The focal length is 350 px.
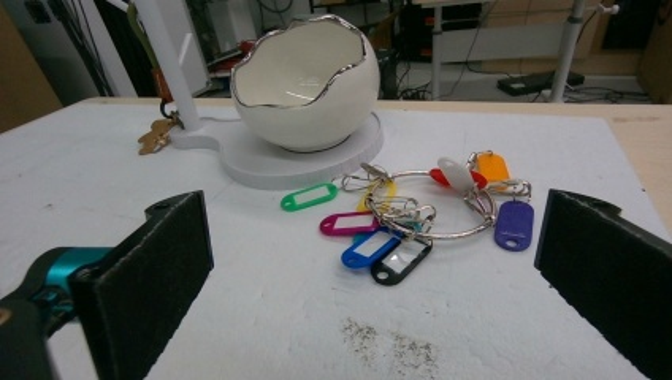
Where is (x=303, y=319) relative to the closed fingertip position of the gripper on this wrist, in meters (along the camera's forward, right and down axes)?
(0.079, -0.027, 0.066)

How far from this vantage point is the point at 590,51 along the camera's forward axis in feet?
6.793

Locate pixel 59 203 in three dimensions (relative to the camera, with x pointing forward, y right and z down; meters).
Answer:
(0.331, -0.268, 0.014)

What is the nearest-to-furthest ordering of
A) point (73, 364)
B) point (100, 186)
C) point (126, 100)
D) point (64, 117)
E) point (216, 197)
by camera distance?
point (73, 364)
point (216, 197)
point (100, 186)
point (64, 117)
point (126, 100)

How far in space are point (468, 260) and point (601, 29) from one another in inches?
98.74

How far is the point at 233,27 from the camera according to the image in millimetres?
2659

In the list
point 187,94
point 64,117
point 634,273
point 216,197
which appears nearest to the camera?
point 634,273

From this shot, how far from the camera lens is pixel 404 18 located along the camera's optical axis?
2.506 m

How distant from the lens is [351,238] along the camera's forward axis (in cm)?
23.9

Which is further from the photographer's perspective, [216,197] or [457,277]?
[216,197]

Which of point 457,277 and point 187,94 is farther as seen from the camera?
point 187,94

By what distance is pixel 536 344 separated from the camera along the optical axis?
0.537ft

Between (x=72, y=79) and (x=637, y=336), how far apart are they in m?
2.471

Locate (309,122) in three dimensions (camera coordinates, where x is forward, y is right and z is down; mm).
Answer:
(277, -21, -54)

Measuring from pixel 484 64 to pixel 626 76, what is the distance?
0.799m

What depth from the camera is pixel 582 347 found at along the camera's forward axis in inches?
6.28

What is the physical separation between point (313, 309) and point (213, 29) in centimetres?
300.8

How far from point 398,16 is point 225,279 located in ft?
8.876

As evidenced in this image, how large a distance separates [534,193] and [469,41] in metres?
1.736

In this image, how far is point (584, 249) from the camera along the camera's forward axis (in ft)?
0.258

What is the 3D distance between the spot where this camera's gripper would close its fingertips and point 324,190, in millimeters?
173

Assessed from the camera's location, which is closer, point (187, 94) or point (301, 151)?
point (301, 151)

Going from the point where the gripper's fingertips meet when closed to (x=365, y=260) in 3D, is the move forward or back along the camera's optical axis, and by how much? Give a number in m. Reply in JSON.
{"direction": "forward", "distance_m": 0.095}

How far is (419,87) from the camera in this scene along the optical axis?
7.073 ft

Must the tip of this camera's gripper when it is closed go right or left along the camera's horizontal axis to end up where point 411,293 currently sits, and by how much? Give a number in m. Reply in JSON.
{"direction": "right", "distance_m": 0.034}

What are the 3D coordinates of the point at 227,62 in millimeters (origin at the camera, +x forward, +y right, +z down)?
(2694, -849, -997)

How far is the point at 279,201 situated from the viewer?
0.286 metres
